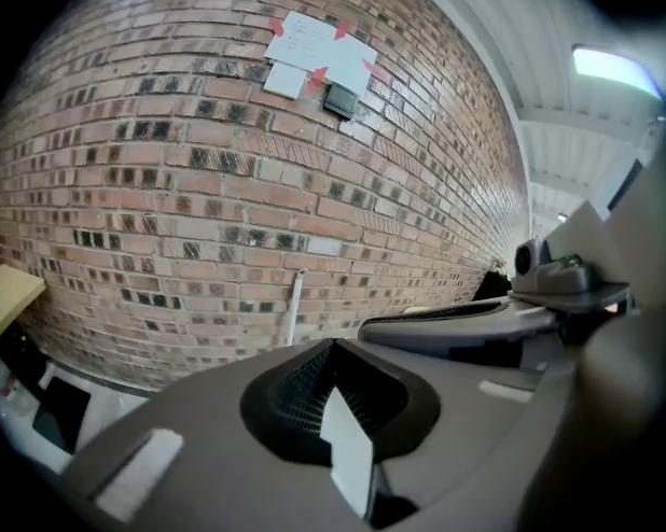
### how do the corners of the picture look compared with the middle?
darker, with black shadowy edges

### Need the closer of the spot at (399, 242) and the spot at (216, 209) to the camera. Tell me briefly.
Closer: the spot at (216, 209)

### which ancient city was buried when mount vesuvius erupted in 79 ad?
pompeii

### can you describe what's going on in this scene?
it's a wide, curved view of an indoor space with a big patterned surface filling much of the background and some papers stuck up on it with red tape. in front there's a smooth grey-brown object with a dark, mesh-like recess and a pale flat piece sticking up. on the right you can see a white ceiling with a bright light.

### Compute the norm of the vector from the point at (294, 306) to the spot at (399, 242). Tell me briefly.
That's roughly 48.5 centimetres.

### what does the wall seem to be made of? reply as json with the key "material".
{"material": "brick"}

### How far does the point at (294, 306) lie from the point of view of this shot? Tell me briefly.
I'd say 53.1 centimetres.

